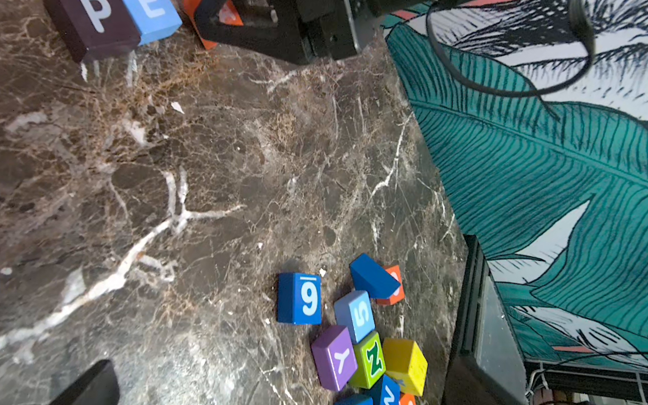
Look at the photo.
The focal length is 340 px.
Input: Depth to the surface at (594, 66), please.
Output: 43.7 centimeters.
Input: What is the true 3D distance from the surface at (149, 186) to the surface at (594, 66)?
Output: 51.1 centimeters.
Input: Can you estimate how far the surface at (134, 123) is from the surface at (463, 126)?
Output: 48.3 centimeters.
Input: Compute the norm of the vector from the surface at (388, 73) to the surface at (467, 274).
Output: 31.2 centimeters.
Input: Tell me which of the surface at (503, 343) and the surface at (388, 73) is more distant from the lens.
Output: The surface at (503, 343).
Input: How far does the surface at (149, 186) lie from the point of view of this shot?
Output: 16.4 centimeters.
